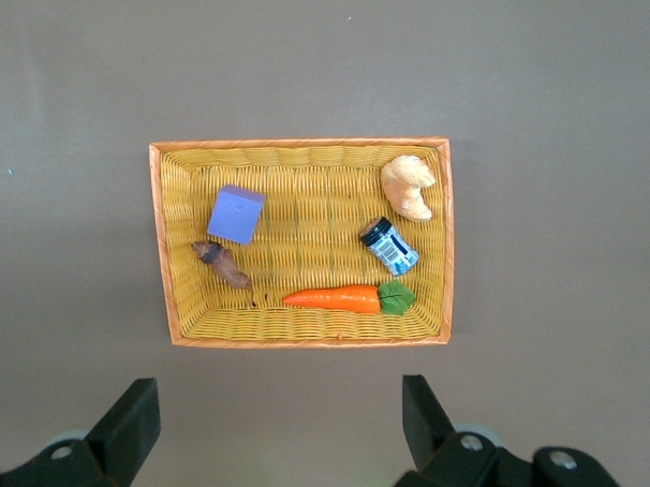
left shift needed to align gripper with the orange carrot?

no

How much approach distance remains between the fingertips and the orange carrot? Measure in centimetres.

about 43.1 cm

